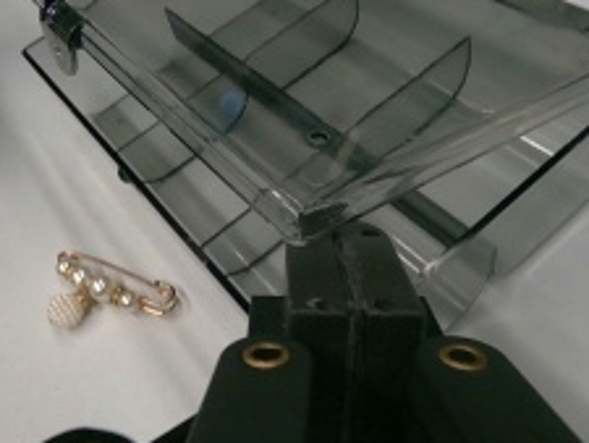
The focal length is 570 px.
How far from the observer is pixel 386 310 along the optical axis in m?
0.074

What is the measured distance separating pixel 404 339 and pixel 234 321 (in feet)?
0.378

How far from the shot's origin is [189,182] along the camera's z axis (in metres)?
0.221

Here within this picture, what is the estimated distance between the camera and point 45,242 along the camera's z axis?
0.222m

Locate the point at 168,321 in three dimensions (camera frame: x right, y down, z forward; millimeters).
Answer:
(-42, 33, 190)

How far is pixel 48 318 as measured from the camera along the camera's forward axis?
7.90 inches

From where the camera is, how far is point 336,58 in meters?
0.243

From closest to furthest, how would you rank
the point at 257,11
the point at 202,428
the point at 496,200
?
the point at 202,428 → the point at 496,200 → the point at 257,11

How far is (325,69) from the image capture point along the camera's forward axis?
0.241 m

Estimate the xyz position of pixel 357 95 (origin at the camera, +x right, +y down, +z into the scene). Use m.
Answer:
(0.025, -0.050, 0.228)

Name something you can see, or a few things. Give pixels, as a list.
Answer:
- clasp (64, 27)

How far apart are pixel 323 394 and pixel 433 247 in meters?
0.116

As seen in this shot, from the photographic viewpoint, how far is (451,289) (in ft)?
0.491

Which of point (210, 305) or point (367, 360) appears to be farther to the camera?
point (210, 305)

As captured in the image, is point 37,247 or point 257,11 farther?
point 257,11

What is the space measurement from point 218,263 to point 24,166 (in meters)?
0.115

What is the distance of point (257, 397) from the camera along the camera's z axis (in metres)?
0.063
